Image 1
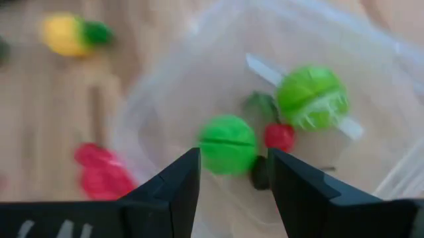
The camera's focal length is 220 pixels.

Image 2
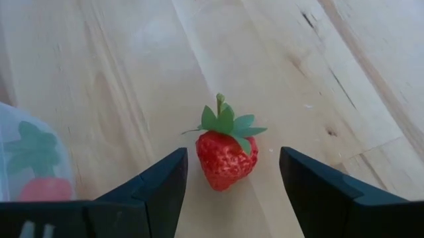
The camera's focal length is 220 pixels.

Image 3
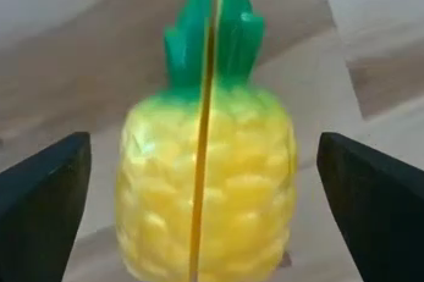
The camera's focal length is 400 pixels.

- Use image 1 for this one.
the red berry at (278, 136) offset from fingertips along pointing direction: 6.0 cm.
